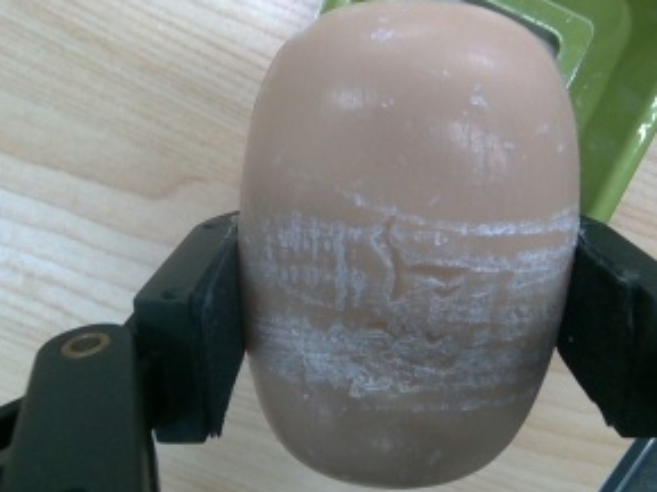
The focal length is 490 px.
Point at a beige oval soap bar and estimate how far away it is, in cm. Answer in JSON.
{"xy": [411, 218], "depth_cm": 6.9}
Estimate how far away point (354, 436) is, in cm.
7.9
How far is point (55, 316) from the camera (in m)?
0.174
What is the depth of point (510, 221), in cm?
7.2
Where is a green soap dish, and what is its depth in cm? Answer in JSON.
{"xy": [617, 10], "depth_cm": 14.2}
